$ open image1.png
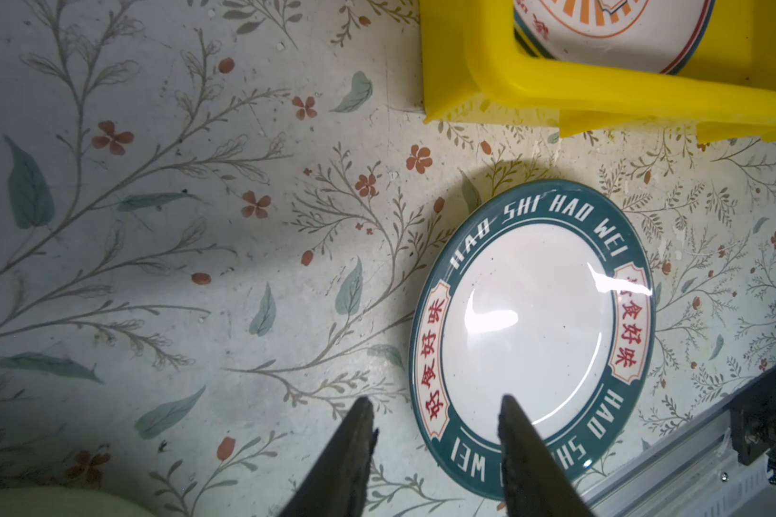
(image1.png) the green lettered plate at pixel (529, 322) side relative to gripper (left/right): Right.
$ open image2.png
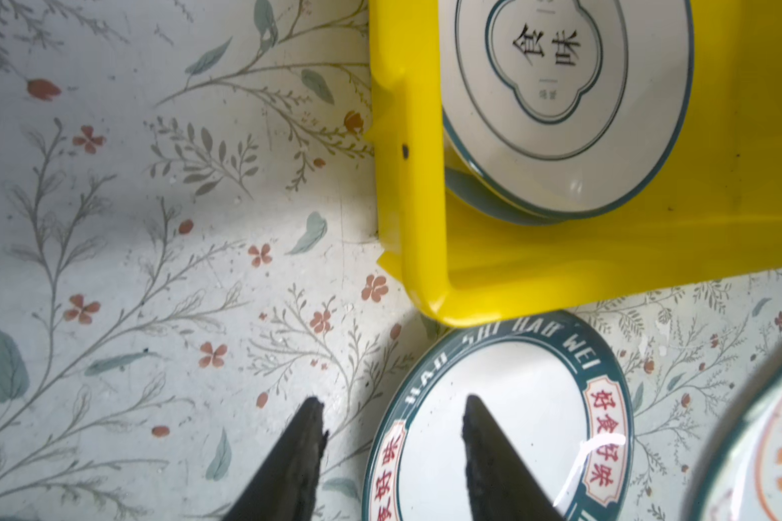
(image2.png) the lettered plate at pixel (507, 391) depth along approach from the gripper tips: 9cm.
